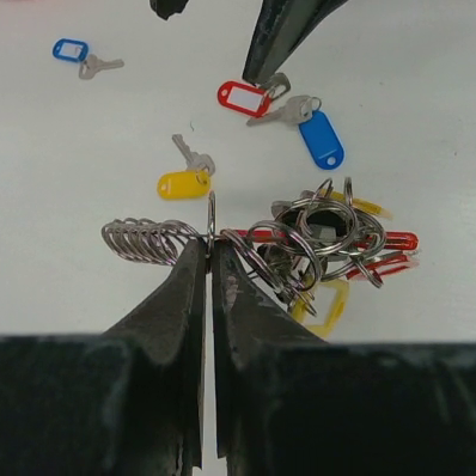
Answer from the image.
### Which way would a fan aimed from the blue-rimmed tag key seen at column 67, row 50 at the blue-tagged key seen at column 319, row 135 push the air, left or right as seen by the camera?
Right

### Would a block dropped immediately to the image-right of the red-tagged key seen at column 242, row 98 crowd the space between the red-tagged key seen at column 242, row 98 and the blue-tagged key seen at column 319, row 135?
Yes

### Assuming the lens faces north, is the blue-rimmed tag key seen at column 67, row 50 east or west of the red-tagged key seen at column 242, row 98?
West

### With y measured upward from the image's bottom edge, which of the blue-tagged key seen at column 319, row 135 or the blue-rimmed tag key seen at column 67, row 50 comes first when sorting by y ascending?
The blue-tagged key

